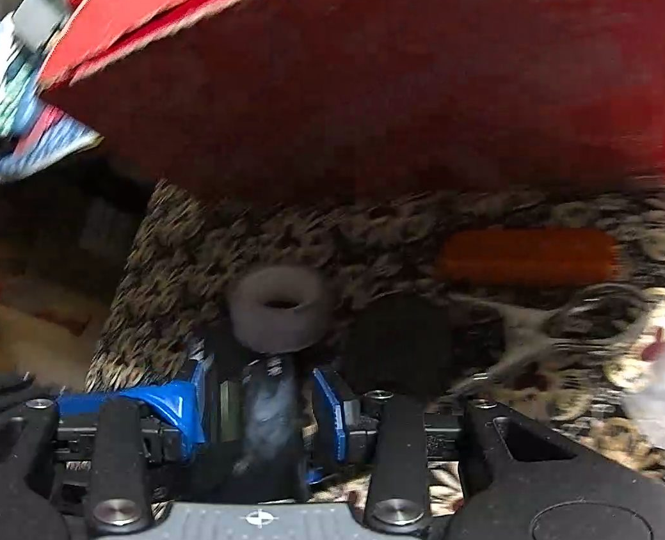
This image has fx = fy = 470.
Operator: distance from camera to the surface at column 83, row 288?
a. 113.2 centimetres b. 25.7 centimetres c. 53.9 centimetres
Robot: a
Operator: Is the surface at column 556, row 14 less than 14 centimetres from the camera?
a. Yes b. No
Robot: a
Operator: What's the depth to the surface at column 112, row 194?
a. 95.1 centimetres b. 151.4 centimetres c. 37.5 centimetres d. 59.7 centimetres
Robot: a
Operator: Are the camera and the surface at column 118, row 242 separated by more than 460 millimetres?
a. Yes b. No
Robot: a
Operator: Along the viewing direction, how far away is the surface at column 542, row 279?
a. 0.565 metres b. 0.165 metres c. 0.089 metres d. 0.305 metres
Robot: b
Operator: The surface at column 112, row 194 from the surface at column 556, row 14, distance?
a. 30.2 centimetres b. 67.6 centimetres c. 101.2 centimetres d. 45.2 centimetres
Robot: c
